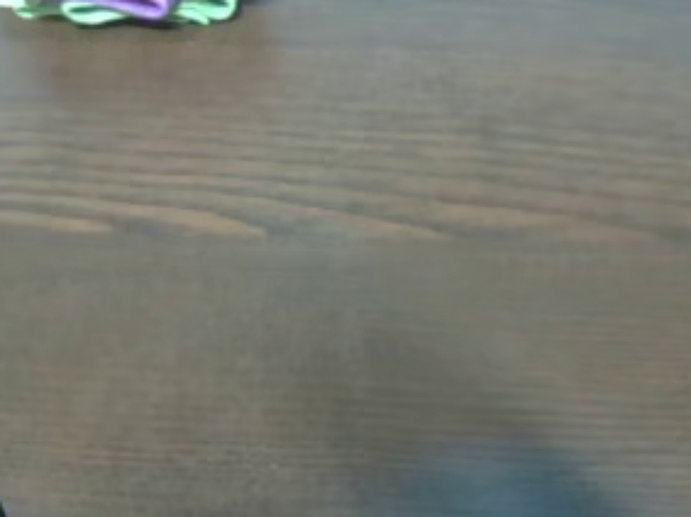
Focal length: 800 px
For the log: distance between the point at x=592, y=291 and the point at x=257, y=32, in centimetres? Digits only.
23.3
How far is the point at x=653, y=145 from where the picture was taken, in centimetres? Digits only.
36.1
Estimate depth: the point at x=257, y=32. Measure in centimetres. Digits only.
42.8
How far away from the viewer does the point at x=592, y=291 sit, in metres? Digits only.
0.300
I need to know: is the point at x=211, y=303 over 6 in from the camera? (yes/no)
yes
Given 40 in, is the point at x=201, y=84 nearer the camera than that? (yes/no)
yes
